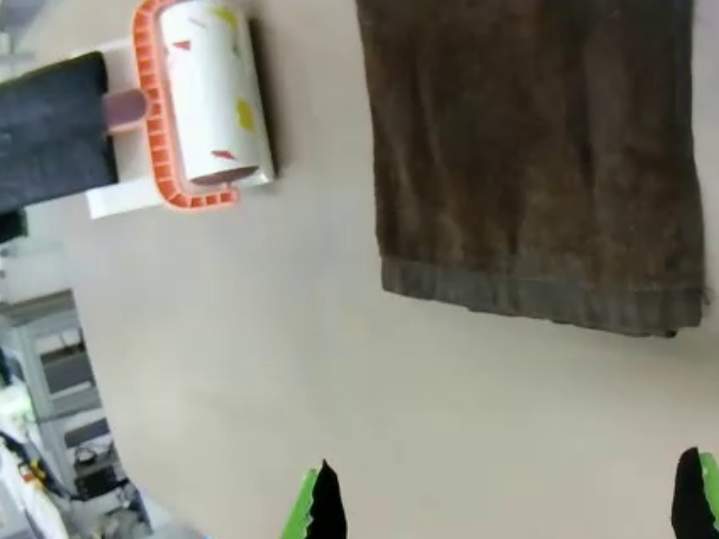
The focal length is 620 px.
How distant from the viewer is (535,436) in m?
0.275

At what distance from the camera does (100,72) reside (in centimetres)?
31.6

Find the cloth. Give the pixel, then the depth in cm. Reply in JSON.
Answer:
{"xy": [538, 126], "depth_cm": 23.1}

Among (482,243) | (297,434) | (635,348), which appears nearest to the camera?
(635,348)

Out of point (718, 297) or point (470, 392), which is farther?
point (470, 392)

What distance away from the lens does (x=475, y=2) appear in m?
0.241

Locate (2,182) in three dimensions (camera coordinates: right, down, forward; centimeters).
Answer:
(-20.2, -5.1, 31.0)

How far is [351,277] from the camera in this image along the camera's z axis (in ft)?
1.121

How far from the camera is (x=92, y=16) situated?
20.72 inches

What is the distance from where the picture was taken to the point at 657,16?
7.46 inches

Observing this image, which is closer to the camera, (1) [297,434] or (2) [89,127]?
(2) [89,127]

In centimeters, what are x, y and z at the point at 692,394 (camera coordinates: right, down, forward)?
(13.0, 4.8, 21.5)

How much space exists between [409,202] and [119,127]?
168 mm

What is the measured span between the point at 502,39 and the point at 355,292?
163mm

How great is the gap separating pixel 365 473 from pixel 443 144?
0.214 meters

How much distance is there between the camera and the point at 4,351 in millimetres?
1905

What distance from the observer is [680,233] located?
202 mm

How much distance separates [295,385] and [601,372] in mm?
218
